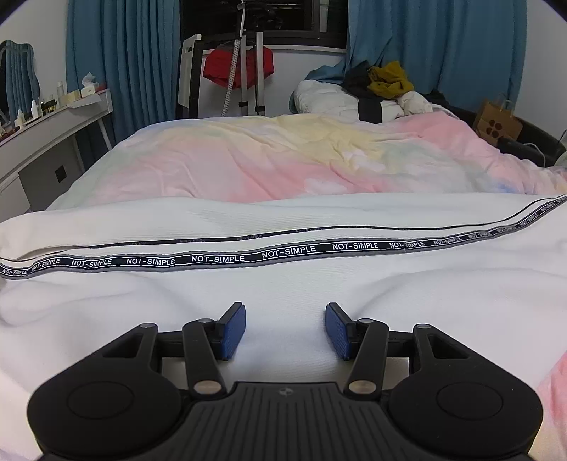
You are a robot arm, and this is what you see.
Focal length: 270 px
Q: Depth of pixel (x=469, y=111) from the viewer, in inches? Reply in plain English.
A: In camera coordinates, pixel (x=469, y=111) has a depth of 55.1 inches.
Q: distance from pixel (x=270, y=49) to pixel (x=333, y=189), in inches? Reply in plain English.
A: The distance of pixel (x=270, y=49) from pixel (x=333, y=189) is about 59.2 inches.
Q: When you look at this photo, can you tell me which of the two, pixel (x=490, y=104) or pixel (x=333, y=189), is positioned farther away from the camera that took it? Reply in plain English.
A: Between pixel (x=333, y=189) and pixel (x=490, y=104), the one that lies farther from the camera is pixel (x=490, y=104).
Q: What's the z-distance of pixel (x=455, y=162) from the camera, in inches? Reply in plain English.
A: Pixel (x=455, y=162) is at a depth of 18.6 inches.
Q: Say the depth of pixel (x=91, y=113). Measure in inches. Reply in plain English.
A: The camera is separated from pixel (x=91, y=113) by 42.6 inches.
Q: Depth to pixel (x=270, y=49), please. Measure in inches. Reply in plain English.
A: The distance between the camera and pixel (x=270, y=49) comes out to 51.8 inches.
Q: How far is pixel (x=409, y=51) from where the picture was taken, in inches? Reply in plain English.
A: Pixel (x=409, y=51) has a depth from the camera of 48.1 inches.
Q: distance between pixel (x=455, y=162) and pixel (x=469, y=111), in inches? Reply in plain English.
A: As the crow flies, pixel (x=455, y=162) to pixel (x=469, y=111) is 61.2 inches.
